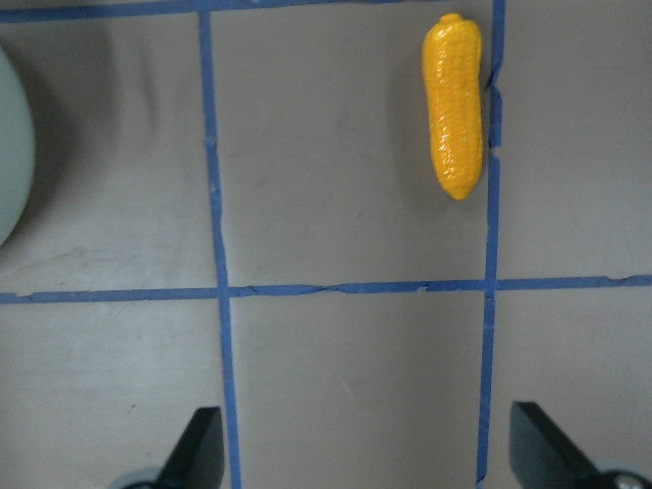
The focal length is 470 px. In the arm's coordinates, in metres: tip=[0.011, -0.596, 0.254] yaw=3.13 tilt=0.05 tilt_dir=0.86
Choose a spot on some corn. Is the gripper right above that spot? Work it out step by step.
Corn: pixel (453, 43)
Where the gripper would land: (352, 272)
Gap right in the image ≈ 0.075 m
Gap up in the image ≈ 0.179 m
Image right, in the arm's axes = (cos(yaw), sin(yaw)) = (cos(3.13), sin(3.13)) = (-1.000, 0.012)
Image up, in the arm's axes = (-sin(yaw), cos(yaw)) = (-0.012, -1.000)
Move = gap right × image right + gap up × image up = 0.075 × (-1.000, 0.012) + 0.179 × (-0.012, -1.000) = (-0.077, -0.178) m
Goal = tip + move = (0.011, -0.596) + (-0.077, -0.178) = (-0.066, -0.774) m
Distance to move = √((-0.077)² + (-0.178)²) = 0.194 m
Lined up (within 0.02 m)? 0.194 ≥ 0.02, so no
